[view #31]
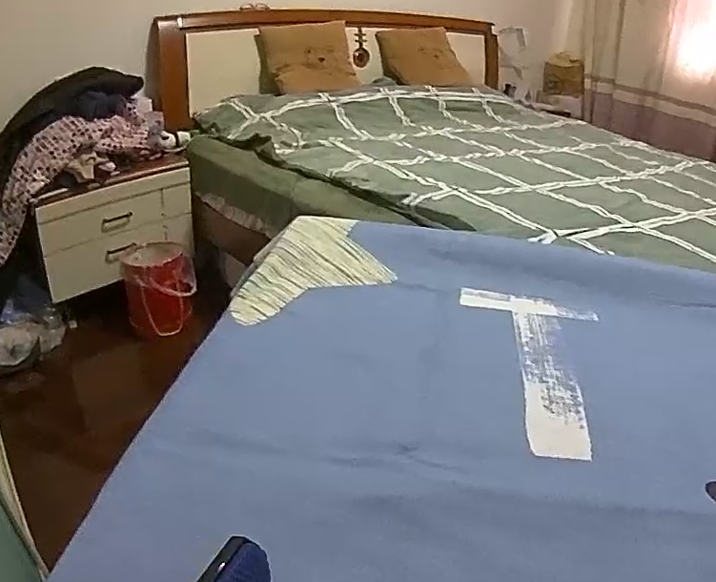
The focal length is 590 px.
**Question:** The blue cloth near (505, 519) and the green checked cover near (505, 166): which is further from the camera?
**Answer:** The green checked cover.

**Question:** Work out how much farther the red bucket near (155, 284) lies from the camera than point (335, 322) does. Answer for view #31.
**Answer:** About 1.42 metres.

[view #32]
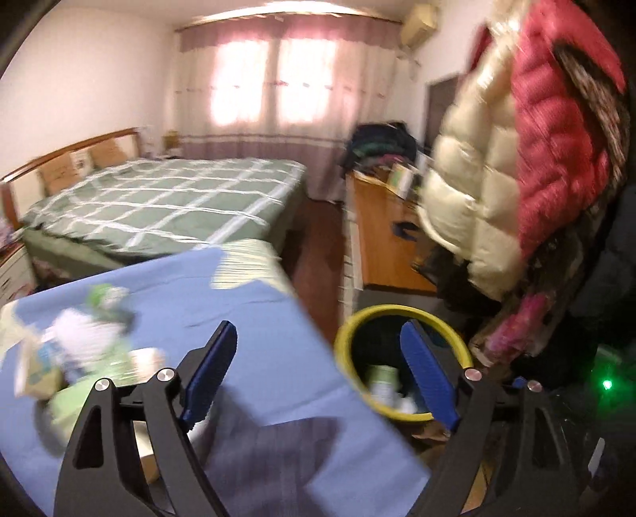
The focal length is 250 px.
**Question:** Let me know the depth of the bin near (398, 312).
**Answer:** About 0.44 metres.

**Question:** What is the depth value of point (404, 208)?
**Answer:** About 1.38 metres.

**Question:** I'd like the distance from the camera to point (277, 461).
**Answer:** About 0.17 metres.

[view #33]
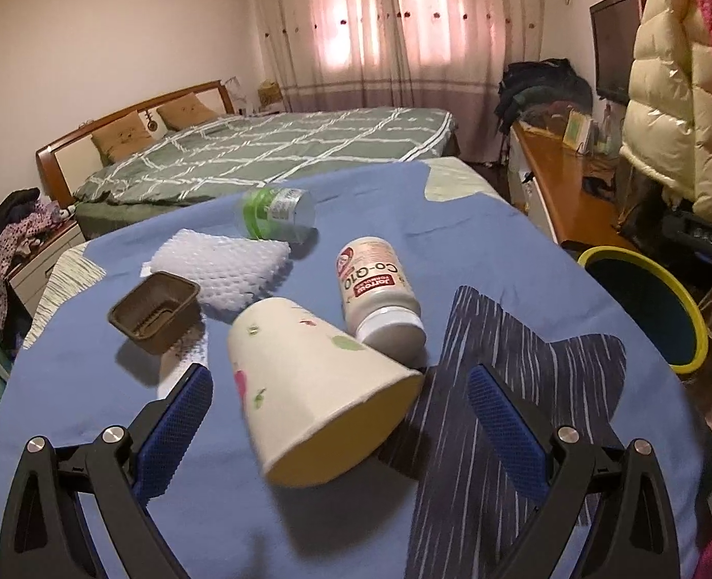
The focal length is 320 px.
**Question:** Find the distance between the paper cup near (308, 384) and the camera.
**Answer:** About 0.12 metres.

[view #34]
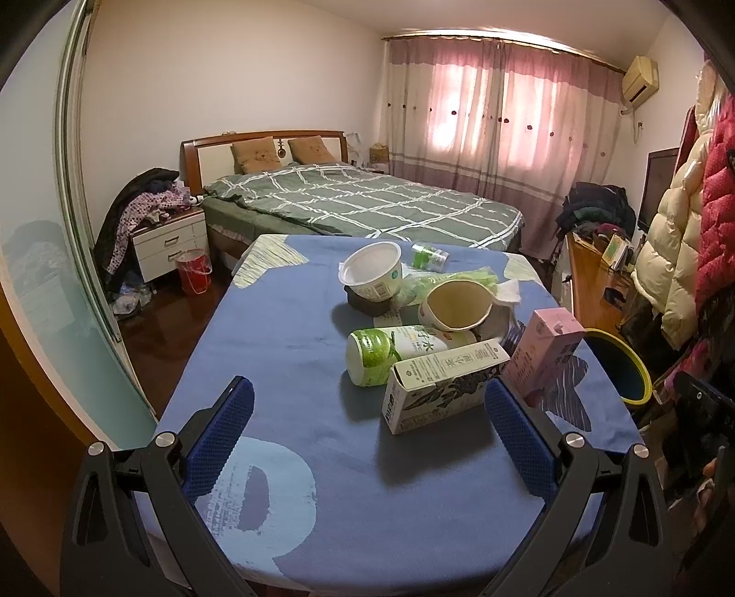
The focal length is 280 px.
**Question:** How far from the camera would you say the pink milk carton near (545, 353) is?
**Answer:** About 0.21 metres.

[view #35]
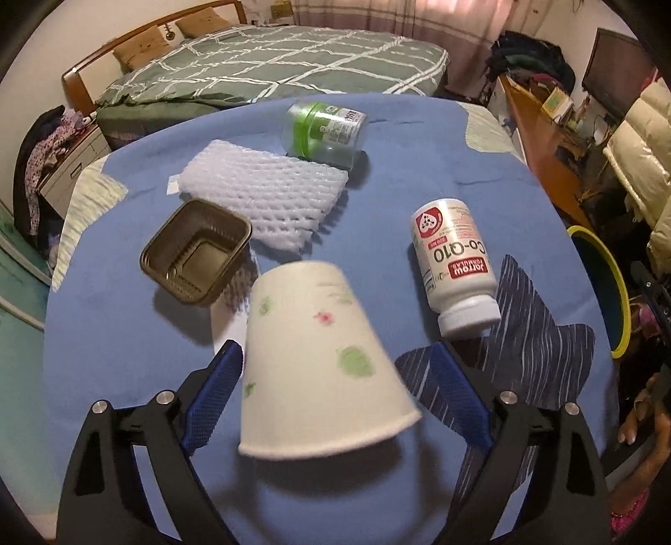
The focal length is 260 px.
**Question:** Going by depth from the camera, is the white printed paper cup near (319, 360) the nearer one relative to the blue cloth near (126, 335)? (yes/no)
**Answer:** Yes.

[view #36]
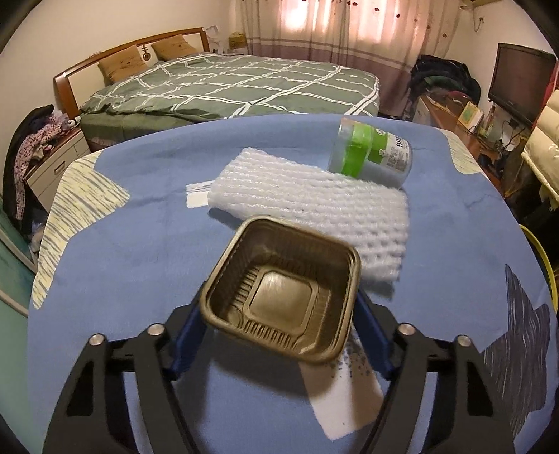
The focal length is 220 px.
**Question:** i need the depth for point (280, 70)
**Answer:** About 1.31 metres.

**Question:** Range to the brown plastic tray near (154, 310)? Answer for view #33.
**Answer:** About 0.24 metres.

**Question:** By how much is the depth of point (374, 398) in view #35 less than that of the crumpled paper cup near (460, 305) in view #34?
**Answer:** 0.24 metres.

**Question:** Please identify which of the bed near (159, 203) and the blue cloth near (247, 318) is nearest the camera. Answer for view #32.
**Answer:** The blue cloth.

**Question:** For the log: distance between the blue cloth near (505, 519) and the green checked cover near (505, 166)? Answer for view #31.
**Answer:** About 1.58 metres.

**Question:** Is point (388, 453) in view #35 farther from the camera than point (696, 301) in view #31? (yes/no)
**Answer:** No.

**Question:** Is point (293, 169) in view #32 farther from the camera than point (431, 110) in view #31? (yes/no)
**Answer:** No.

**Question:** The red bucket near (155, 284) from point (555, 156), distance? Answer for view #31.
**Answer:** About 1.42 metres.

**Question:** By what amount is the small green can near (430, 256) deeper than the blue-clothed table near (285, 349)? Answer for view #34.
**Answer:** About 0.16 metres.

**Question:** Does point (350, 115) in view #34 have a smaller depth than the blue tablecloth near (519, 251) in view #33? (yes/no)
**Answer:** No.

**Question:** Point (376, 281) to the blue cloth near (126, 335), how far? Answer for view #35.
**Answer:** About 0.20 metres.

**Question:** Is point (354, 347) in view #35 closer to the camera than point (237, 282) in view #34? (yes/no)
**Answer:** Yes.

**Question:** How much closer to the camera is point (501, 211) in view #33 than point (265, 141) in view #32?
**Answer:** 2.39 metres.

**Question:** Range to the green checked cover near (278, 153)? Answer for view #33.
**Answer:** About 1.29 metres.

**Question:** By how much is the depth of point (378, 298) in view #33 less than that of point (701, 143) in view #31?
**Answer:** 2.67 metres.

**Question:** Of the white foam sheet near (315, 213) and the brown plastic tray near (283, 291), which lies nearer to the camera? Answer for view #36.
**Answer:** The brown plastic tray.

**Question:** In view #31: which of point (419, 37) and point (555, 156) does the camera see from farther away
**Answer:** Point (419, 37).

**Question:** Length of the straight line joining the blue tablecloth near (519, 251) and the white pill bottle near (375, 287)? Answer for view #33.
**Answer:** About 0.18 metres.

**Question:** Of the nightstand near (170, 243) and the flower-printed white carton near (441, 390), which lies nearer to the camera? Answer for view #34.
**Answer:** The flower-printed white carton.

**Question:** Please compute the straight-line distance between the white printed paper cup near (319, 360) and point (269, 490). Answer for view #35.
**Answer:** About 0.11 metres.

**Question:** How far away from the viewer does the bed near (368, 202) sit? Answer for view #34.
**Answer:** About 1.73 metres.

